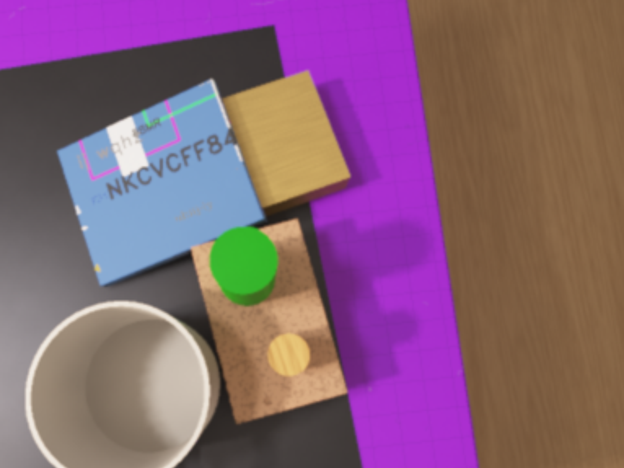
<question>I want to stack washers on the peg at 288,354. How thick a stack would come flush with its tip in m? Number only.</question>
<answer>0.035</answer>
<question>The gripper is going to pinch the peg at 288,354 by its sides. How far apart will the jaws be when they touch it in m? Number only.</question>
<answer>0.022</answer>
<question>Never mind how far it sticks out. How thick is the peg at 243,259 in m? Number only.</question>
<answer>0.033</answer>
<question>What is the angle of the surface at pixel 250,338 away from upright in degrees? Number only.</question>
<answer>90</answer>
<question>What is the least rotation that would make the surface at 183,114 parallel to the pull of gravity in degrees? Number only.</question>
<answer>77</answer>
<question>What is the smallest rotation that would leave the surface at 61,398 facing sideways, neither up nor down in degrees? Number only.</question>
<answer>1</answer>
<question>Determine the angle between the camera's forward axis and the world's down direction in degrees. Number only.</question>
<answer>14</answer>
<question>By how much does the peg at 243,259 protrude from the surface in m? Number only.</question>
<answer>0.062</answer>
